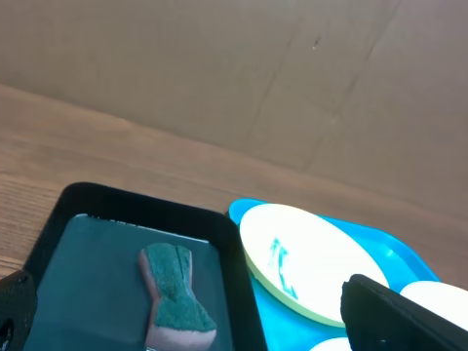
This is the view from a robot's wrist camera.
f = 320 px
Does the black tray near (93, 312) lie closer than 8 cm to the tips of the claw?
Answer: No.
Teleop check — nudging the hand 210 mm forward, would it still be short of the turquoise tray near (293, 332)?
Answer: No.
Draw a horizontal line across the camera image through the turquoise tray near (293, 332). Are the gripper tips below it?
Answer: No.
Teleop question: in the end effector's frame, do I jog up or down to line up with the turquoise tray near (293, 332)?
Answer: Down.
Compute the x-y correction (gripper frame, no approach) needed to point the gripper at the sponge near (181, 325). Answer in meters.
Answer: 0.006 m left; 0.138 m down.
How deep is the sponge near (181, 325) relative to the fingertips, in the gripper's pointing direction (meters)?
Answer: 0.098 m.
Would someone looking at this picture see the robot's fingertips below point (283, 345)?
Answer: No.
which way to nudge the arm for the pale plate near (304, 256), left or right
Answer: Right.
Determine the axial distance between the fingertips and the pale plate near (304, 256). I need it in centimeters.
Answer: 24.4 cm.
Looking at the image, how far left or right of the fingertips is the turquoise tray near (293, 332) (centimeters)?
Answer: 9.9 cm right.
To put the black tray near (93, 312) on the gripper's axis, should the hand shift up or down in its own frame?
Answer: Down.
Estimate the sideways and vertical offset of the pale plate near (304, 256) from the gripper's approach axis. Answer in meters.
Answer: 0.145 m right; 0.195 m down.
